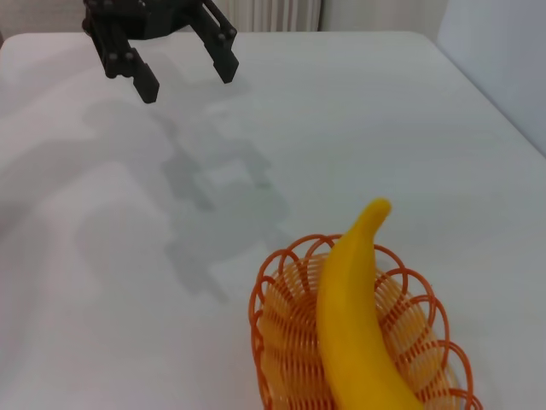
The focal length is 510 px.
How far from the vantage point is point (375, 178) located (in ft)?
1.60

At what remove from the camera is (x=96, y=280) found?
37.3 cm

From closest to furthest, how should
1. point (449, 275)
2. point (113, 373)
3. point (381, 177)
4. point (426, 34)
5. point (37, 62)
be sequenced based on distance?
point (113, 373), point (449, 275), point (381, 177), point (37, 62), point (426, 34)

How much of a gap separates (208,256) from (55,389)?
137mm

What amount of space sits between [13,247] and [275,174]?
225 mm

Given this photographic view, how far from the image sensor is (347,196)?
18.26 inches

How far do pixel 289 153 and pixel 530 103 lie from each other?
26.3 centimetres

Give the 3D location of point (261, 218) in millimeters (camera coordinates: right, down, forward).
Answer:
(-15, 10, 434)

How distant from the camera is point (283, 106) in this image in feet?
1.90

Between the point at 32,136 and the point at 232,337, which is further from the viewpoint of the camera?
the point at 32,136

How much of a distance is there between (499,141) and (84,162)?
1.376 feet

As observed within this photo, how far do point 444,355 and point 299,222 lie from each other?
0.16m

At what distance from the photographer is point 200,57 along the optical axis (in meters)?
0.66

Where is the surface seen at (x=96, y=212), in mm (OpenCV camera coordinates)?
(-149, 5, 426)

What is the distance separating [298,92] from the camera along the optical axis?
23.80 inches

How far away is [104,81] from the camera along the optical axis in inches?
23.25

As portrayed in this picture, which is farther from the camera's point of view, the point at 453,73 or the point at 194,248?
the point at 453,73

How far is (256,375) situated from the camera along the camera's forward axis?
323 millimetres

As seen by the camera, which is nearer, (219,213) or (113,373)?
(113,373)

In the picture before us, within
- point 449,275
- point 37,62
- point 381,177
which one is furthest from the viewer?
point 37,62

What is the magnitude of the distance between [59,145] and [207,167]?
0.14 m

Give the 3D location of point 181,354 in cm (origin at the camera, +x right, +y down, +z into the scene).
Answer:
(-6.2, 9.4, 33.2)

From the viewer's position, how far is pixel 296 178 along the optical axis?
47.8 cm
